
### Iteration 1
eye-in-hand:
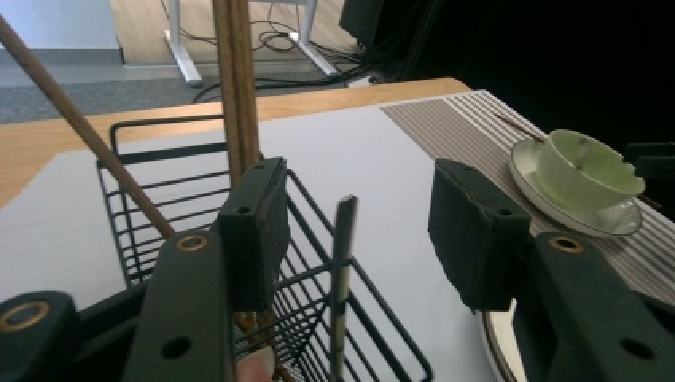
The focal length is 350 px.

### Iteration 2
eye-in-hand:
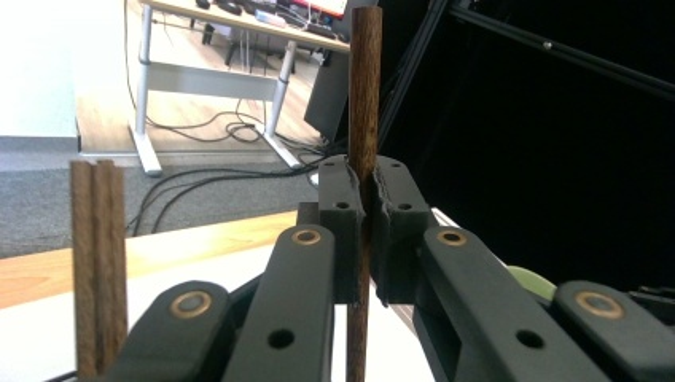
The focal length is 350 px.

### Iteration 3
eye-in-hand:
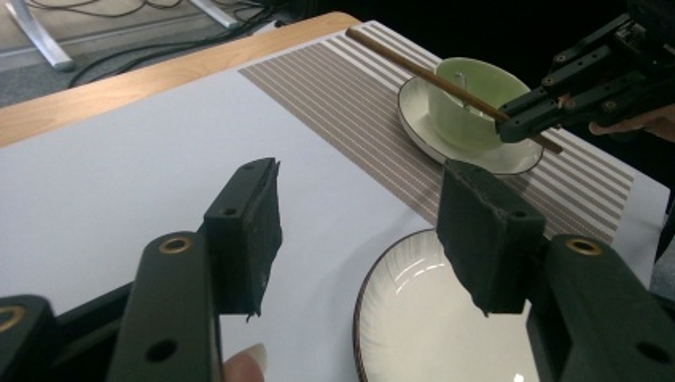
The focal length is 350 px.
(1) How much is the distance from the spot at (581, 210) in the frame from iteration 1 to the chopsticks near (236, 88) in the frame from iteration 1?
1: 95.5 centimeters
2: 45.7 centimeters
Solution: 2
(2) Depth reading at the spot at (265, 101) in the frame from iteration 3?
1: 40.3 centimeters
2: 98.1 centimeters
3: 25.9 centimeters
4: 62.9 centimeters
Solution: 1
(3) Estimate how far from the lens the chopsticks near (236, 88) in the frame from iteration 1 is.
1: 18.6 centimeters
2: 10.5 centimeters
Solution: 1
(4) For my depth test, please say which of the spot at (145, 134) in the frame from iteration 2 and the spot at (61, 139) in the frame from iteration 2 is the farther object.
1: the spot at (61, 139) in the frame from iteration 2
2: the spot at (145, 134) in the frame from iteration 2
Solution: 2
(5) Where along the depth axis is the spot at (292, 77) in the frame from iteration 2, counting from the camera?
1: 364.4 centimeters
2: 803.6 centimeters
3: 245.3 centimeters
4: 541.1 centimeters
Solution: 1
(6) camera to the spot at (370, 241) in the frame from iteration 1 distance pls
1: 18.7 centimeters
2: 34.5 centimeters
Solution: 2
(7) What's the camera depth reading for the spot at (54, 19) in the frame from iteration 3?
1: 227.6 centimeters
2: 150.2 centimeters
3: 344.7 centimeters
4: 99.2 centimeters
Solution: 2
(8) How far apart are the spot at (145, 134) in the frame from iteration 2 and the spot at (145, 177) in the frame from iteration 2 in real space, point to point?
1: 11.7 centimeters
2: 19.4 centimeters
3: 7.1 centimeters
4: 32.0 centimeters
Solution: 4
